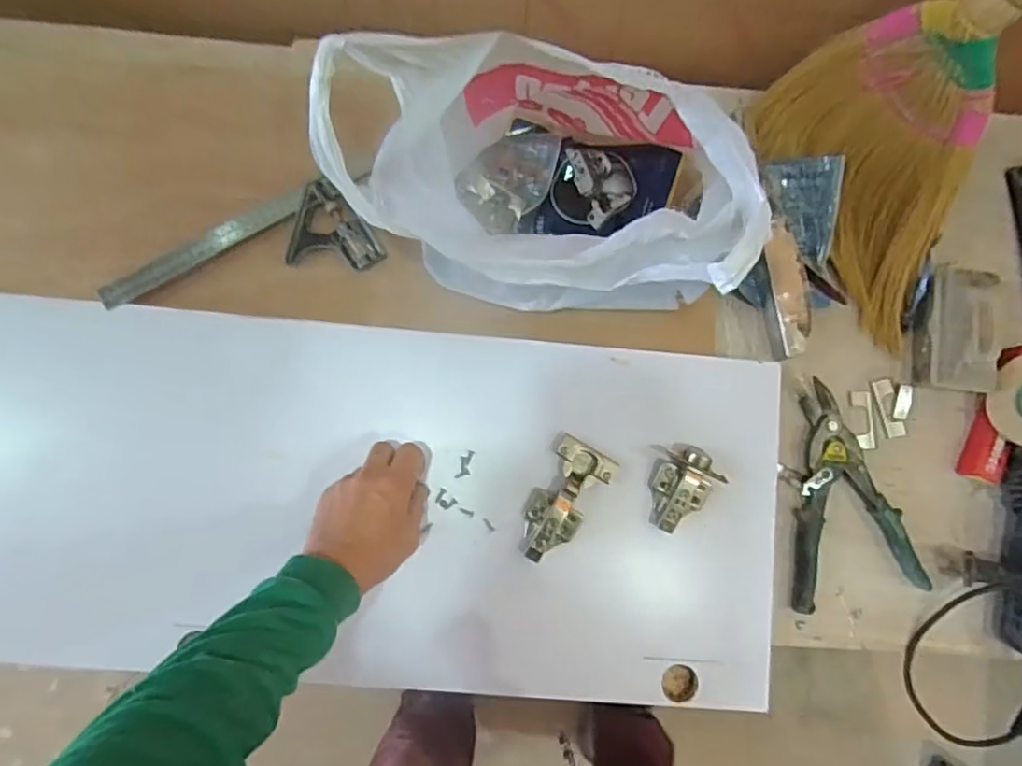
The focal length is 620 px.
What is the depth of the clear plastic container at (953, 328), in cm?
66.3
